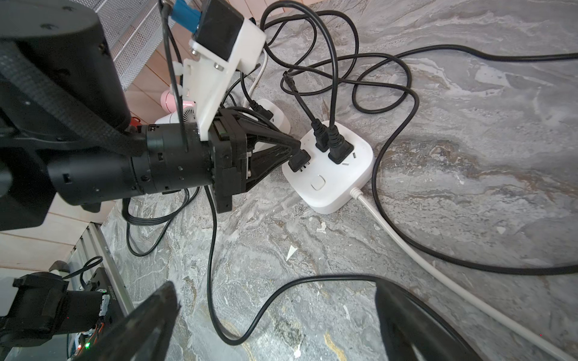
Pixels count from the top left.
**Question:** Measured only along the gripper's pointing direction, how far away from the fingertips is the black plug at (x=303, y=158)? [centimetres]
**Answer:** ~17.7 cm.

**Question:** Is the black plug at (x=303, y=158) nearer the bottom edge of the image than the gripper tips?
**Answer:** No.

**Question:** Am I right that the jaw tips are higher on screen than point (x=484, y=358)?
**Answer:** Yes.

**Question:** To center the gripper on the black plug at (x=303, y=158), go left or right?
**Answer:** Right.

